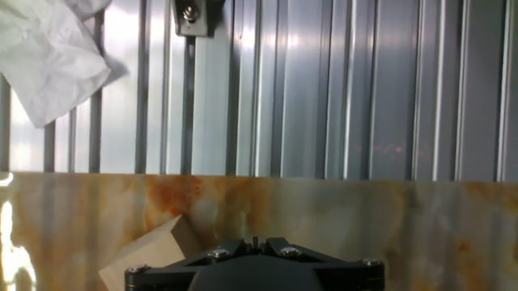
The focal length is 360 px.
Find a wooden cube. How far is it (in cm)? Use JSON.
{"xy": [170, 243], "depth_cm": 26.6}
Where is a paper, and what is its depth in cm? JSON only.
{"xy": [54, 69], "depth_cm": 31.6}
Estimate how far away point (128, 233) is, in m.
0.324
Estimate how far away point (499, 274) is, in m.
0.329
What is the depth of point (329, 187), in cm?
32.5
